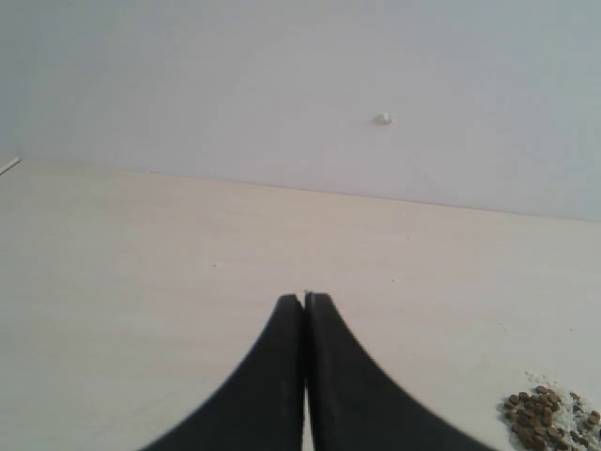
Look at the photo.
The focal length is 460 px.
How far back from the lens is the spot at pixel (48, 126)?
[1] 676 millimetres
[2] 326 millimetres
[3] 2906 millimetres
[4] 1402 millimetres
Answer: [1] 676 millimetres
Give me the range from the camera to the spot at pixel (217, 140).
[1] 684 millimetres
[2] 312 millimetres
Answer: [1] 684 millimetres
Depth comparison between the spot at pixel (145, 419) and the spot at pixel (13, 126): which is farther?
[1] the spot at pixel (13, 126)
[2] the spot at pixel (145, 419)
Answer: [1] the spot at pixel (13, 126)
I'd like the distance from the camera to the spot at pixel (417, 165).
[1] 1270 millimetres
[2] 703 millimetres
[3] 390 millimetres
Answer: [2] 703 millimetres
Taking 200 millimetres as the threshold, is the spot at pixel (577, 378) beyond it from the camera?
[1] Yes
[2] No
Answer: [1] Yes
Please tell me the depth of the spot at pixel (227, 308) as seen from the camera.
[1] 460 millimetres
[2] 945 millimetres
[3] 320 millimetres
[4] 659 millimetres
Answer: [1] 460 millimetres
